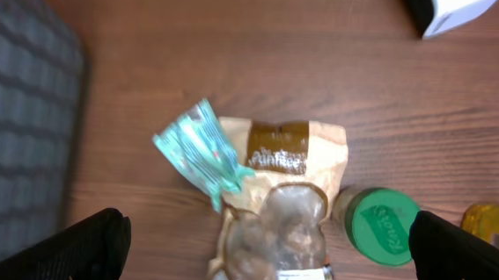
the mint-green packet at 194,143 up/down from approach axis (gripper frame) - Down by 3 inches.
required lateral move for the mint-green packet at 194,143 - Left.
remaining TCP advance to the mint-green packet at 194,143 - 8 inches.
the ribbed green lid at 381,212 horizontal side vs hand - Right.
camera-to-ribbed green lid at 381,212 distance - 10 inches.
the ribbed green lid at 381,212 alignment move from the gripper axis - Right by 4 inches; down by 4 inches.
